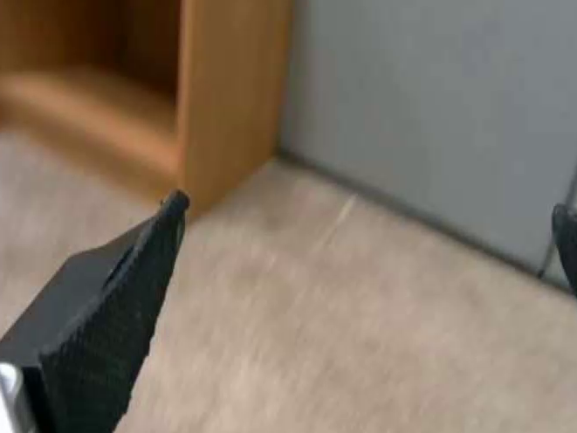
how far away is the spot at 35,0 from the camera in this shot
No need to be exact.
75 cm
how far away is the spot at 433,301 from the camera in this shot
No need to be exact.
51 cm
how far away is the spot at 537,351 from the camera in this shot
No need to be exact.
48 cm
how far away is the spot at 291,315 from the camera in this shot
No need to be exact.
46 cm
